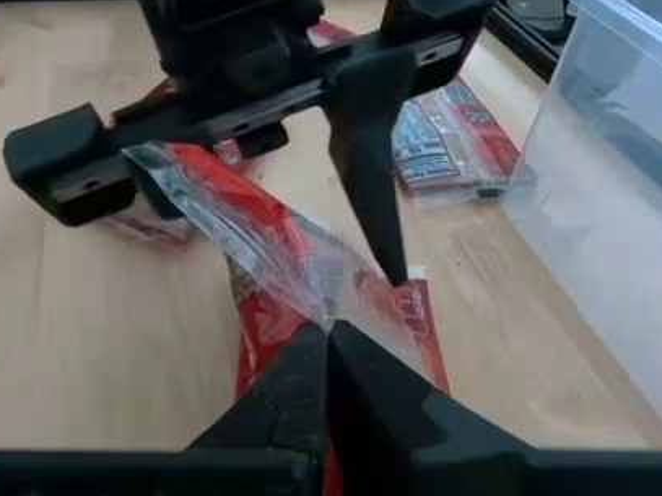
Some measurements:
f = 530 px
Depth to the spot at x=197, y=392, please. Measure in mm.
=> 245 mm
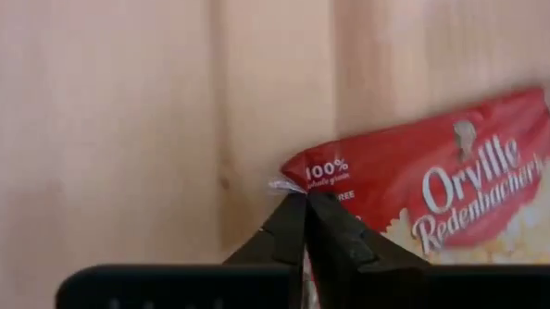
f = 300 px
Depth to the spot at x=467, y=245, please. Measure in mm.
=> 138 mm
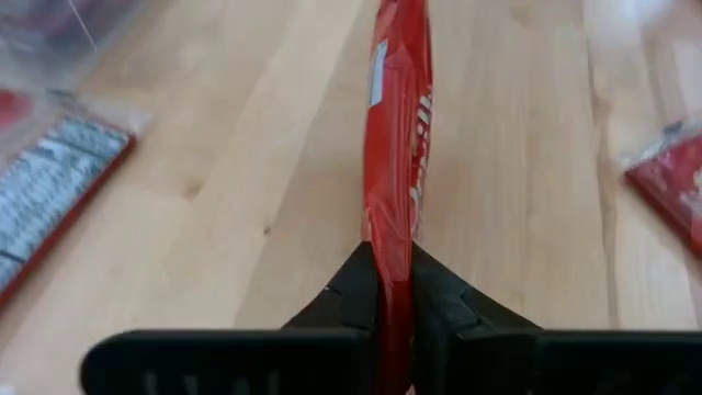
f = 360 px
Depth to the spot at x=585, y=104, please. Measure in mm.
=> 257 mm
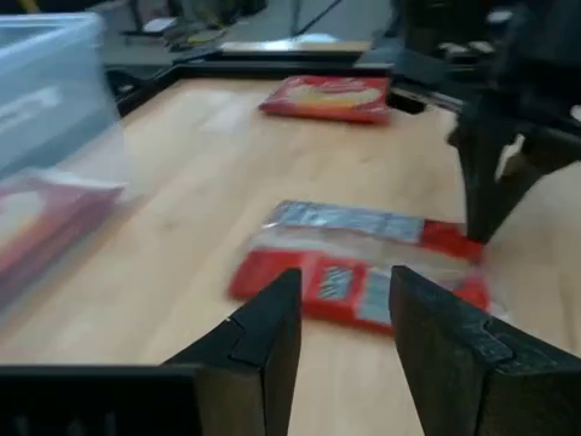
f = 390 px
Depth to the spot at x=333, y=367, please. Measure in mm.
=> 215 mm
